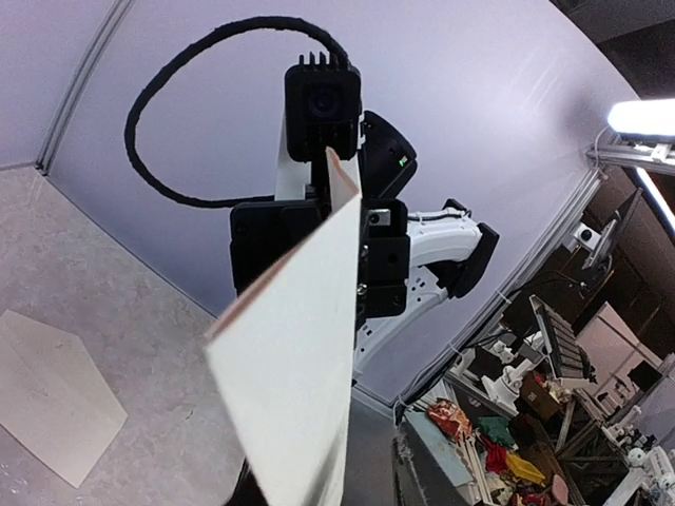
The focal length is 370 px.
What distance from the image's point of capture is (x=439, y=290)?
519 mm

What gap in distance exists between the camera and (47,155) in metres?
0.676

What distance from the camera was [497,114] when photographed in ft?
2.086

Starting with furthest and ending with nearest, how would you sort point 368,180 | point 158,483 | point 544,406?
point 544,406 > point 158,483 > point 368,180

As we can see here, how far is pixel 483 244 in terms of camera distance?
1.546 feet

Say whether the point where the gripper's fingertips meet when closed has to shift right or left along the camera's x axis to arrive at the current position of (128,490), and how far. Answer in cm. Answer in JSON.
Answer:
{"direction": "left", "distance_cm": 23.2}

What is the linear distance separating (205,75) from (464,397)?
4.045 ft

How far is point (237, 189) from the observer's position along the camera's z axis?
27.51 inches

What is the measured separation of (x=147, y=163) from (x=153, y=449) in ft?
1.832

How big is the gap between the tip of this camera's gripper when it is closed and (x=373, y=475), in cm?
59.6

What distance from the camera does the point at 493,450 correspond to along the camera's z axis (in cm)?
228.4

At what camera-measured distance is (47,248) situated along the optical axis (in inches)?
19.75

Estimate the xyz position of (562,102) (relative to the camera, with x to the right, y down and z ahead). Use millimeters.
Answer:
(453, -305, 617)

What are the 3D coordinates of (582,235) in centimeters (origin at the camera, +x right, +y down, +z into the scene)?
(50.6, -3.7, 66.0)

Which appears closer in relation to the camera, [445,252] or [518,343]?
[445,252]

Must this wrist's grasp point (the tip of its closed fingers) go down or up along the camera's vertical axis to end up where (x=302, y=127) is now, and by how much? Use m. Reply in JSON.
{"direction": "up", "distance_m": 0.111}

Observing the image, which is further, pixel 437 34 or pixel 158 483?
pixel 437 34

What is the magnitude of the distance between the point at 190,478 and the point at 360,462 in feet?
1.056

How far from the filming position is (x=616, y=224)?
583 millimetres

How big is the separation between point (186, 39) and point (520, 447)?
10.966 feet

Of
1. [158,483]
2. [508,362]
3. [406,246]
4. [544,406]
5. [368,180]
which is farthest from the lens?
[544,406]

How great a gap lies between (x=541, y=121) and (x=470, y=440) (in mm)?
818

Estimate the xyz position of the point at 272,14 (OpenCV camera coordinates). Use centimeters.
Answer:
(-12.6, -45.7, 60.3)

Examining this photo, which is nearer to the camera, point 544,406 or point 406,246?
point 406,246

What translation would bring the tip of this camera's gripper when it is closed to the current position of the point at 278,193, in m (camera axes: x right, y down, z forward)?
(-0.035, -0.085, 0.115)

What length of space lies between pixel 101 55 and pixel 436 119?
730 millimetres

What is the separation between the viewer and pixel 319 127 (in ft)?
0.560
